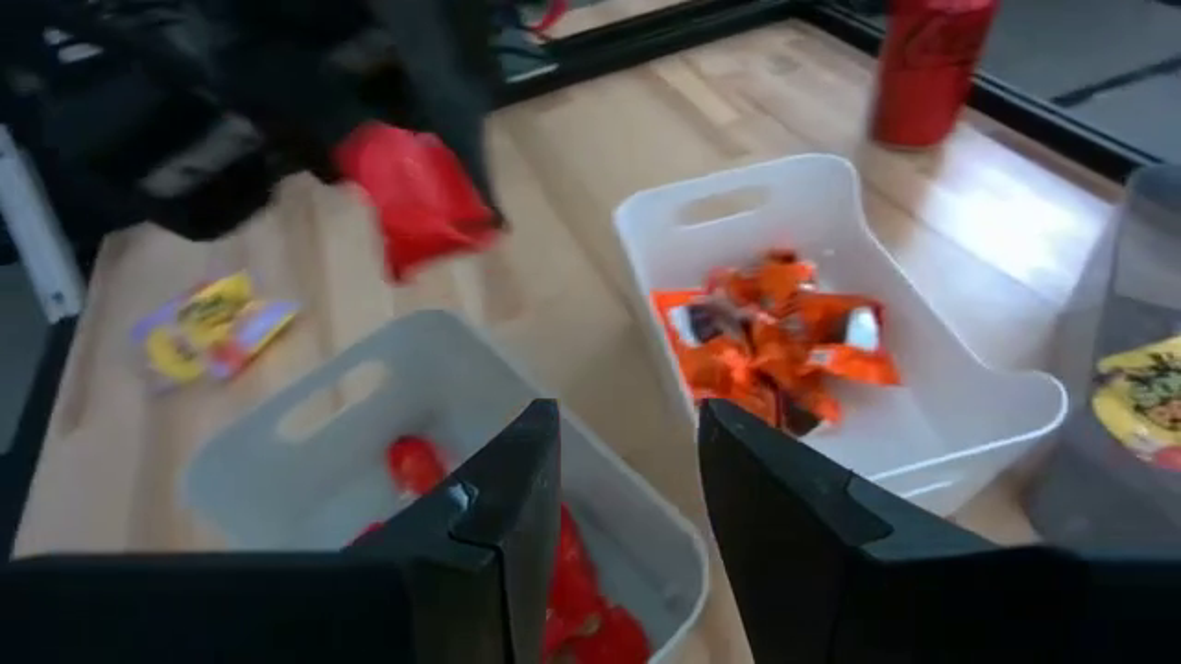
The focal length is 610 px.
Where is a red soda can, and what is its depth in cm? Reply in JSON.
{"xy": [936, 30], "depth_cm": 39.6}
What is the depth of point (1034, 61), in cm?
217.2
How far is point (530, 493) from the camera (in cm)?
7.0
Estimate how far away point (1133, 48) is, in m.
2.13
